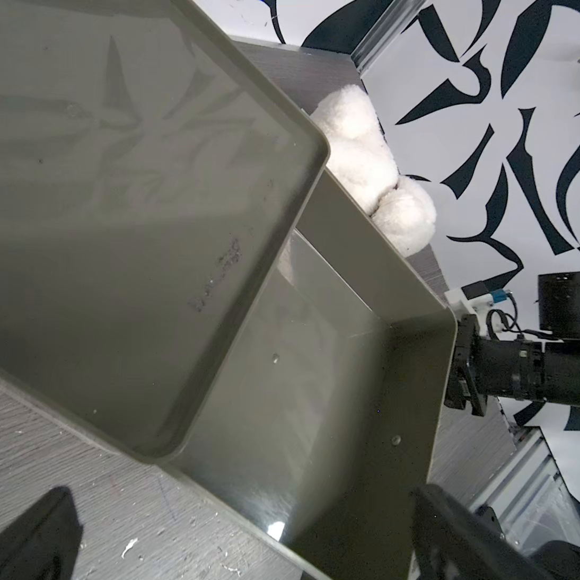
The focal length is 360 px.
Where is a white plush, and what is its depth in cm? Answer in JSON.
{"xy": [361, 162], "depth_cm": 41.6}
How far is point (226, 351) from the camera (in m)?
0.151
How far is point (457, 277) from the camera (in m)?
0.692
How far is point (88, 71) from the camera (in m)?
0.162
